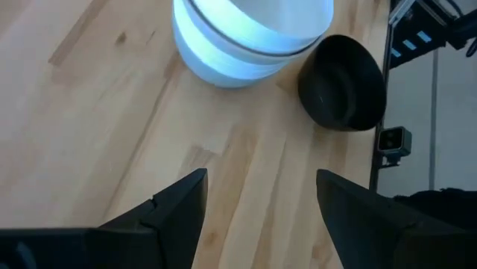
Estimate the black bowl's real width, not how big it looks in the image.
15.8 cm
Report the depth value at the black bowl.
45.7 cm
